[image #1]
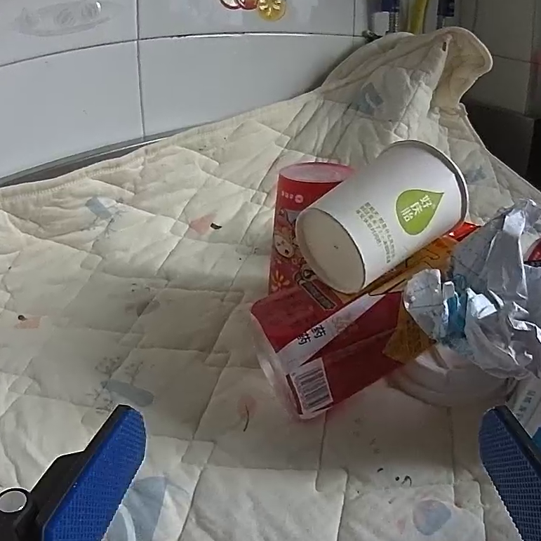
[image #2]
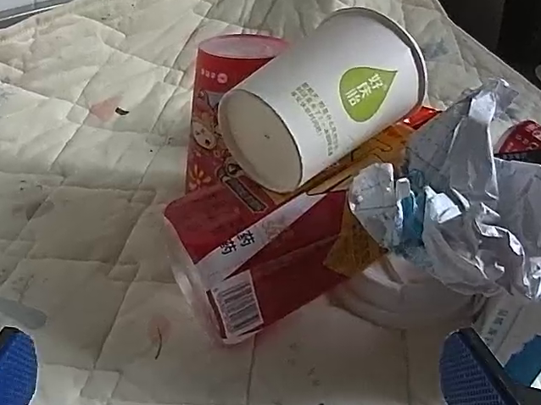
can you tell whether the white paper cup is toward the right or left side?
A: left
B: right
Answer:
B
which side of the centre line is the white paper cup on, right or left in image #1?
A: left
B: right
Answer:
B
